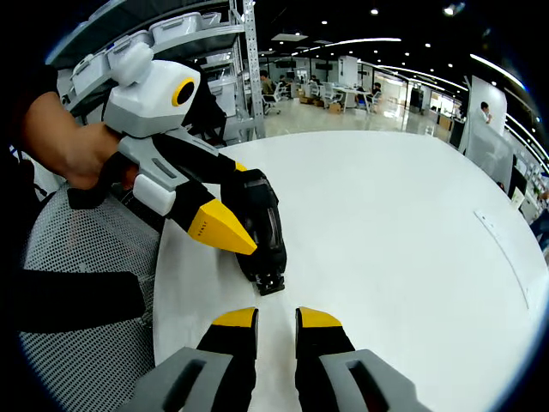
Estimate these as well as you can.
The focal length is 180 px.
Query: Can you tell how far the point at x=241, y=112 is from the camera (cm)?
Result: 105.2 cm
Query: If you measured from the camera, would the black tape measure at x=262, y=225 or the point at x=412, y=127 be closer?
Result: The black tape measure at x=262, y=225
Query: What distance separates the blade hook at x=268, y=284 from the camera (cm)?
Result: 16.1 cm
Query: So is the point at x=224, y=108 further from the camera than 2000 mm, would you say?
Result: No
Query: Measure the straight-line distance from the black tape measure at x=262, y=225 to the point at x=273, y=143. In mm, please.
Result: 363 mm
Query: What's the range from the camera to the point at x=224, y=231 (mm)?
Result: 114 mm
